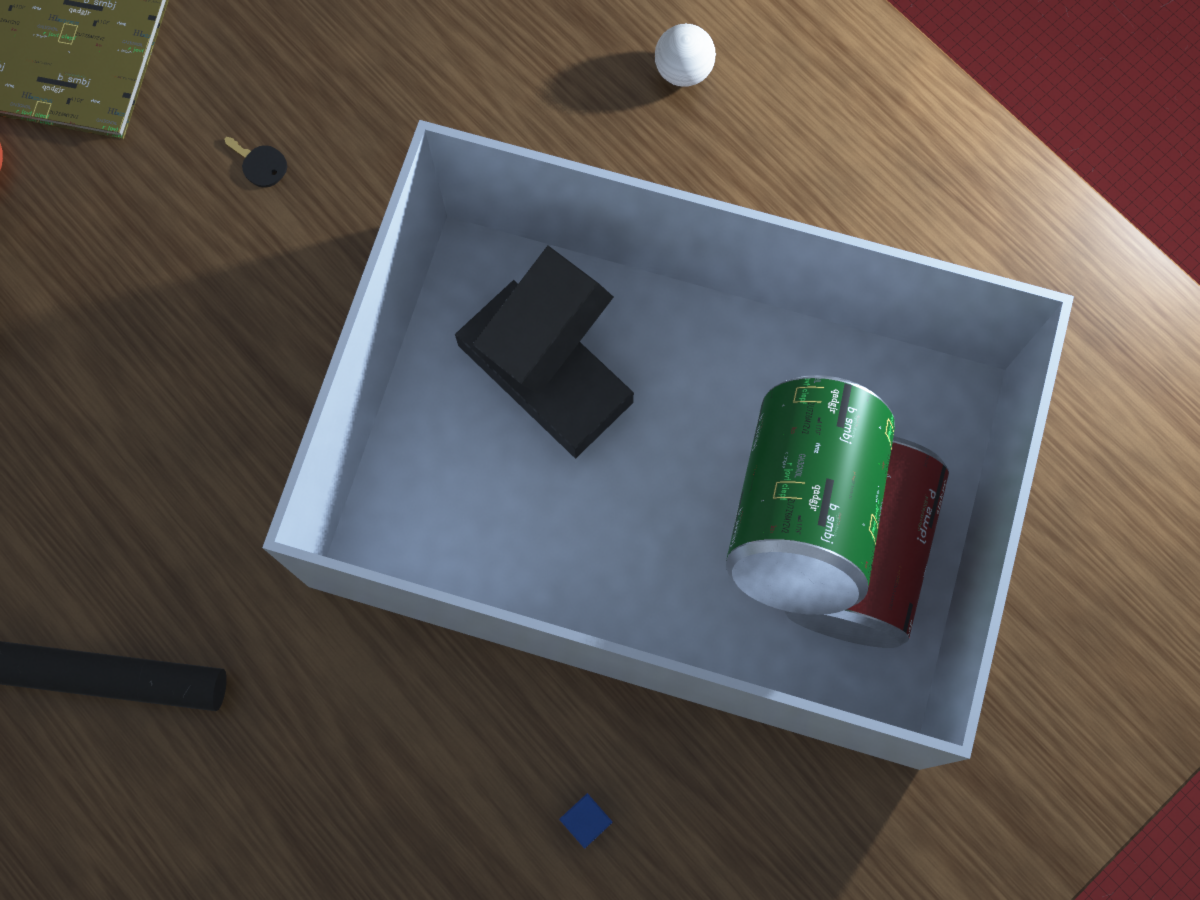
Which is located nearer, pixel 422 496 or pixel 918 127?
pixel 422 496

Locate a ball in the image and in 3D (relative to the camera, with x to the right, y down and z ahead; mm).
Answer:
(685, 55), at (55, -254, 913)

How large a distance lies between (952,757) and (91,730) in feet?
1.62

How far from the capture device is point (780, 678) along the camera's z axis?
84.1 cm

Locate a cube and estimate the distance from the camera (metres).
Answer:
(585,820), 0.802 metres

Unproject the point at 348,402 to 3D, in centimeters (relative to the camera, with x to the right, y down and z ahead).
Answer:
(-14.4, -2.7, 81.2)

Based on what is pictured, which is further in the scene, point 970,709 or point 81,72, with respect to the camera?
point 81,72

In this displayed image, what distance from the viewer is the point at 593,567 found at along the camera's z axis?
860 mm

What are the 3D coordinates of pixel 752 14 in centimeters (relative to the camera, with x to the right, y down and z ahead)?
(10.4, -29.6, 96.3)

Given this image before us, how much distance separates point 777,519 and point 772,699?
9.3 centimetres

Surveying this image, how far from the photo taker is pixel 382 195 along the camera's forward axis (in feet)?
3.05

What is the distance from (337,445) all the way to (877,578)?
12.40 inches

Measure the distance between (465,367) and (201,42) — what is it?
0.30 meters

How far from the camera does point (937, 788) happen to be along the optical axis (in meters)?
0.83

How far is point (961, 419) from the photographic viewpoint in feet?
2.90

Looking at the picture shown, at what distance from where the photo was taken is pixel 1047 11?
2.01m

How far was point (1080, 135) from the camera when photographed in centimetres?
195.4

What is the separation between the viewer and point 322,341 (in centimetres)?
90.2

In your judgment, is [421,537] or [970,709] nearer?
[970,709]
